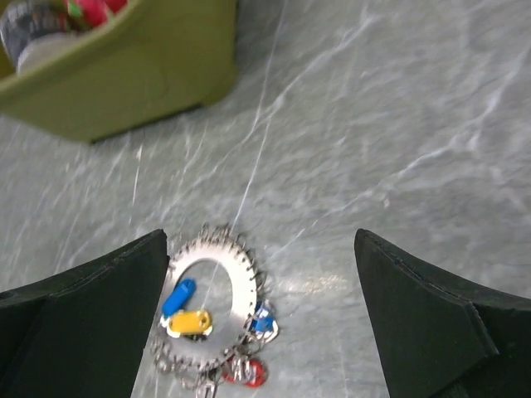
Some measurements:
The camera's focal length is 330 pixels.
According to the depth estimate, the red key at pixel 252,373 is 0.30 m from the camera.
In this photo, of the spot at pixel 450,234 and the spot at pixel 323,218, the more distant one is the spot at pixel 323,218.
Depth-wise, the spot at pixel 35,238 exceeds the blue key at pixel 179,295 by 0.18 m.
